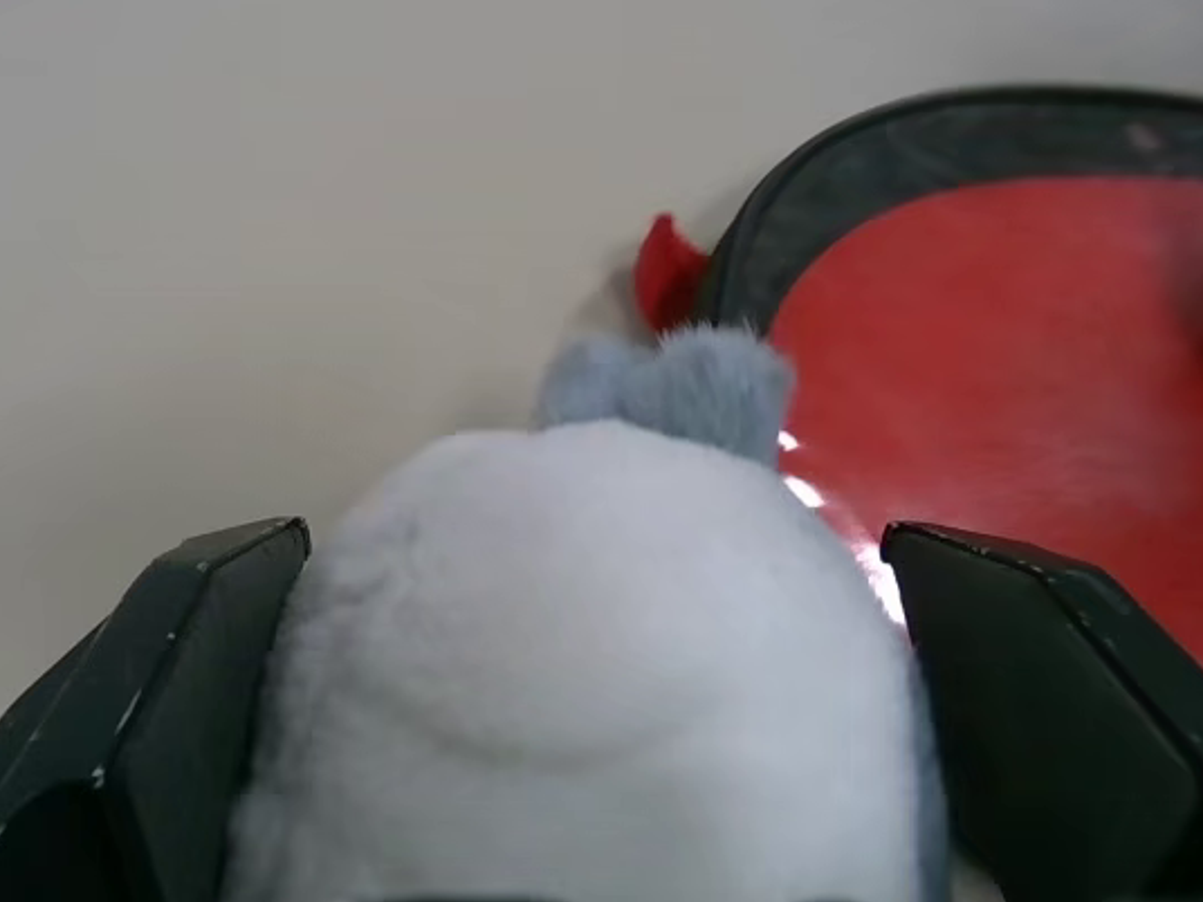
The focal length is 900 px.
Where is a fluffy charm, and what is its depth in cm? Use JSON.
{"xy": [584, 674], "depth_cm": 7.2}
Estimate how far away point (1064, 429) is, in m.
0.16
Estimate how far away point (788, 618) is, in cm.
7.9
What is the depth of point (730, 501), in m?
0.09
